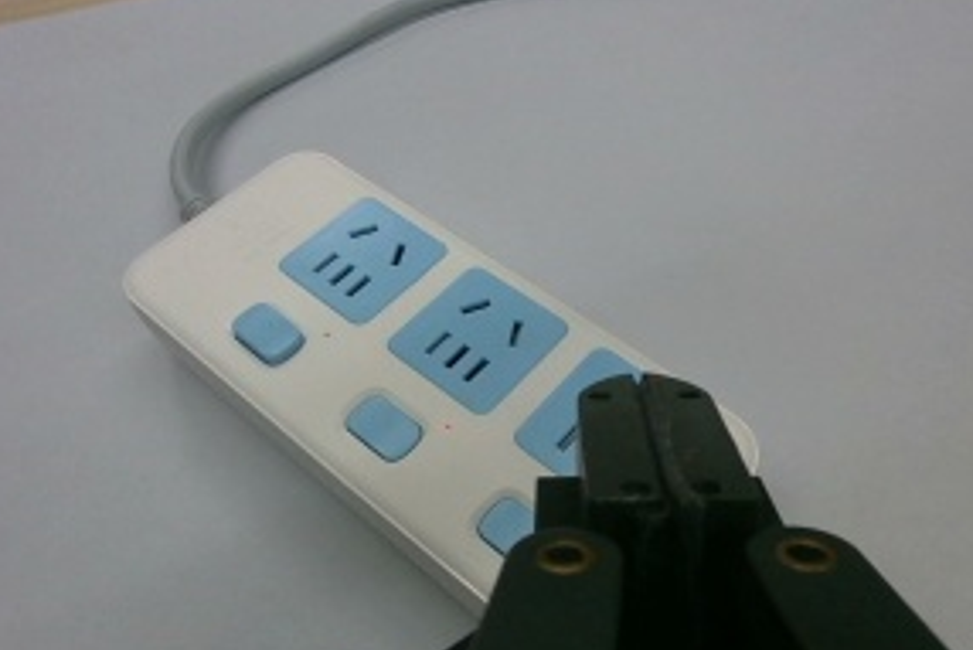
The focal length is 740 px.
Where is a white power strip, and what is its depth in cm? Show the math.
Location: (409, 365)
Opposite edges: (293, 452), (454, 237)
Span in pixels = sqrt((454 - 293)**2 + (452 - 237)**2) = 269 px
True span ~ 7.2 cm
Distance = focal length * true span / span in pixels = 740 * 7.2 / 269 = 19.8 cm
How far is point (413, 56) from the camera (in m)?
0.298
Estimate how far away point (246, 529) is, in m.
0.191
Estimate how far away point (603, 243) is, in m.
0.245
